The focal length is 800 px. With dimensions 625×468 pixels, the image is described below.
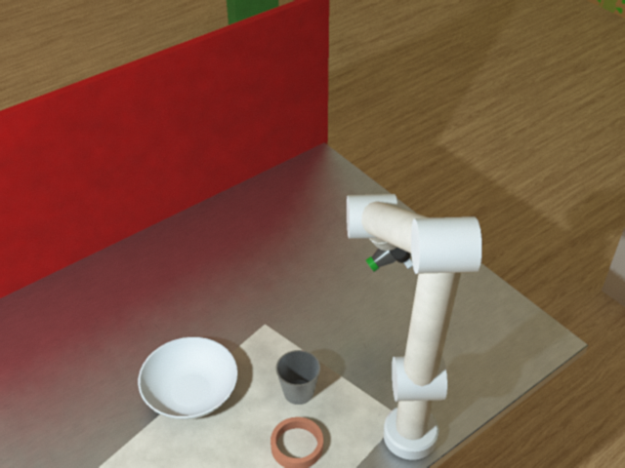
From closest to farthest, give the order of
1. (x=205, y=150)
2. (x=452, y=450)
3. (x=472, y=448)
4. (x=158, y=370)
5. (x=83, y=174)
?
(x=452, y=450)
(x=158, y=370)
(x=83, y=174)
(x=205, y=150)
(x=472, y=448)

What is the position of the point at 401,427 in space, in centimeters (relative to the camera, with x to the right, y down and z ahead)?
(15.7, 34.1, 141.3)

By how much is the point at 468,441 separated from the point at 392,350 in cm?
23.6

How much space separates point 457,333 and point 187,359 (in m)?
0.550

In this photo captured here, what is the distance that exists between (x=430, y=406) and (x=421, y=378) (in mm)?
104

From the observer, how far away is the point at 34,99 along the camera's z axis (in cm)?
152.2

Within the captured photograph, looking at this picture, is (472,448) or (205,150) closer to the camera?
(205,150)

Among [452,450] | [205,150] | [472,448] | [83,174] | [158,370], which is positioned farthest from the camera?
[472,448]

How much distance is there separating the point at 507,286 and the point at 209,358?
2.164 ft

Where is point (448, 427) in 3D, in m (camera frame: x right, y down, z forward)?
(0.252, 0.359, 1.486)

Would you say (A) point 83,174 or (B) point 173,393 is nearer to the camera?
(B) point 173,393

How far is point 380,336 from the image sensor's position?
164.1 centimetres

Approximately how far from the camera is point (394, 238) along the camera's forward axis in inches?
46.93

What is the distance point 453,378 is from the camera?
156.5 centimetres

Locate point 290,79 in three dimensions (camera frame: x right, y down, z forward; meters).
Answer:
(-0.052, -0.367, 1.903)

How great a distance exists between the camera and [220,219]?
189.7 centimetres

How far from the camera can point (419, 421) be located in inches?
54.57

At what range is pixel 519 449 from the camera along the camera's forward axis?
93.13 inches

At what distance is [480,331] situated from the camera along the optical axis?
1651 mm

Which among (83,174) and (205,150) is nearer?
(83,174)

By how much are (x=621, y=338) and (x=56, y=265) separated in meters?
1.847

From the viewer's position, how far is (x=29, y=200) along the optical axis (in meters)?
1.627

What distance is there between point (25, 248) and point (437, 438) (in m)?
0.927
